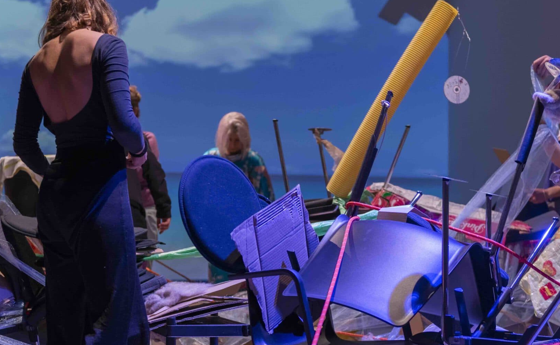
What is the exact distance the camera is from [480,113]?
585cm

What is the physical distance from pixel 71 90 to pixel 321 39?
5.75m

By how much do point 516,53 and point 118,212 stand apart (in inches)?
174

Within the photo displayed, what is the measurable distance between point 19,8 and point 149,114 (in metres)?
1.65

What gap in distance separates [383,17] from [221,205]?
5852 mm

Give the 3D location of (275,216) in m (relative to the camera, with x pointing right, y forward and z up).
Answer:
(-0.01, 1.58, -0.10)

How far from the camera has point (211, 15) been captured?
706 centimetres

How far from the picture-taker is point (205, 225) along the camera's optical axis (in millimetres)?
1635

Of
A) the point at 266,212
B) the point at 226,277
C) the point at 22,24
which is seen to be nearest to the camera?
the point at 266,212

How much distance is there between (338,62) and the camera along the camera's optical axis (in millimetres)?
7332

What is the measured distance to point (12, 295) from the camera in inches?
94.3

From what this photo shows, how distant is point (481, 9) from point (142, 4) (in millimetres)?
3218

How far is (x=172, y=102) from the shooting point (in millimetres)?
7338

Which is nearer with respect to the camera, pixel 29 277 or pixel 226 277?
pixel 29 277

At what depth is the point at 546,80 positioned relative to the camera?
4.93 feet

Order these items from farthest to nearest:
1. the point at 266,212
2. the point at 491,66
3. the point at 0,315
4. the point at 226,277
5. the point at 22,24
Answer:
1. the point at 22,24
2. the point at 491,66
3. the point at 226,277
4. the point at 0,315
5. the point at 266,212

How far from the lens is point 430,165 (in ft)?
22.2

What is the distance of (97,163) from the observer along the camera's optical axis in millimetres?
1697

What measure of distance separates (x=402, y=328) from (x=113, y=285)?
0.98 m

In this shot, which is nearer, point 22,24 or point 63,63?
point 63,63

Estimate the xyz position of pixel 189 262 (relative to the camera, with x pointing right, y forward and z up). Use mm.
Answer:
(-998, 7488, -992)

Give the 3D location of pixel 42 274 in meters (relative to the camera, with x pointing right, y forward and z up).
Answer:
(-0.81, 2.30, -0.35)

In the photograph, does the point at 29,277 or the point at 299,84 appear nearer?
the point at 29,277
